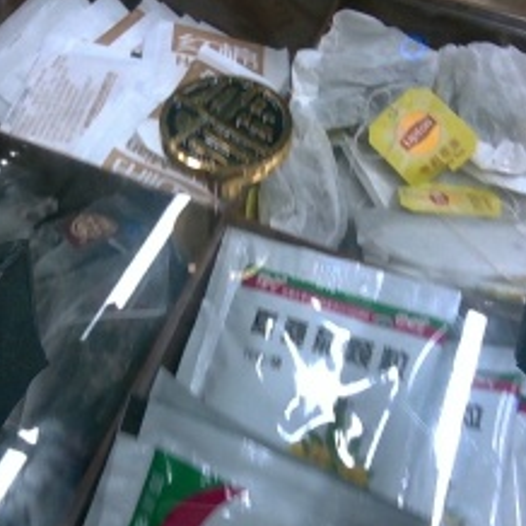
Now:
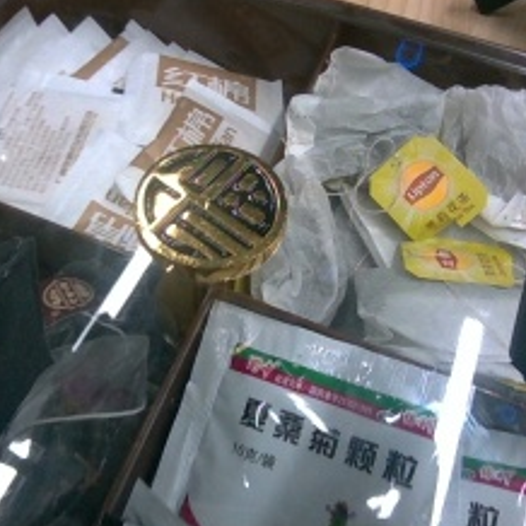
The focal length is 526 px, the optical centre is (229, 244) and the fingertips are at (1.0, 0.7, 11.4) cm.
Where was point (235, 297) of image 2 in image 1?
[246, 224]
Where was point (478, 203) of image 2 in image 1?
[469, 149]
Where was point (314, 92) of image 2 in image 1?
[318, 49]
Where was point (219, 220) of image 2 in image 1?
[232, 135]
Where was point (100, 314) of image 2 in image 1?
[123, 243]
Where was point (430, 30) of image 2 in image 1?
out of view
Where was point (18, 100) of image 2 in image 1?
[44, 62]
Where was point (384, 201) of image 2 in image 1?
[382, 147]
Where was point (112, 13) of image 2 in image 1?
out of view
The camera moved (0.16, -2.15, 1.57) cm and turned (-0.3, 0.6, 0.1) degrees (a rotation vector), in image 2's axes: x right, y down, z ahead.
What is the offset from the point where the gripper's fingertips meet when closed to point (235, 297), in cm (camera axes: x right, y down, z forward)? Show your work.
Match in image 1: (246, 224)
Lens distortion: small
Corrected for the turn = (246, 224) rotated by (0.3, -0.6, -0.1) degrees = (240, 221)
Parallax in y = 221 - 297 = -76 px
Pixels from centre = 221 - 244 = -23 px
Depth = (focal length * move down - pixels from centre * move ahead) / parallax = (526 * (-2.15) - (-23) * 1.57) / (-76) = (-1130.9 - (-36.11)) / (-76) = -1094.79 / (-76) = 14.4 cm
Right of the camera = (x - centre x) * depth / focal length = (235 - 229) * 14.4 / 526 = 0.2 cm
Down from the camera = (y - centre y) * depth / focal length = (297 - 244) * 14.4 / 526 = 1.5 cm
Offset = (right, down, depth) - fingertips = (0.2, 1.5, 14.4) - (1.0, 0.7, 11.4) = (-0.8, 0.8, 3.0) cm
If I closed now, would that point be between the fingertips? no
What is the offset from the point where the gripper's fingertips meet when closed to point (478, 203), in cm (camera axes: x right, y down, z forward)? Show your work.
Match in image 1: (469, 149)
Lens distortion: small
Corrected for the turn = (469, 149) rotated by (0.3, -0.6, -0.1) degrees = (462, 146)
Parallax in y = 146 - 203 = -57 px
Pixels from centre = 146 - 244 = -98 px
Depth = (focal length * move down - pixels from centre * move ahead) / parallax = (526 * (-2.15) - (-98) * 1.57) / (-57) = (-1130.9 - (-153.86)) / (-57) = -977.04 / (-57) = 17.1 cm
Right of the camera = (x - centre x) * depth / focal length = (478 - 229) * 17.1 / 526 = 8.1 cm
Down from the camera = (y - centre y) * depth / focal length = (203 - 244) * 17.1 / 526 = -1.3 cm
Offset = (right, down, depth) - fingertips = (8.1, -1.3, 17.1) - (1.0, 0.7, 11.4) = (7.1, -2.0, 5.7) cm
If I closed now, would that point be between the fingertips? no
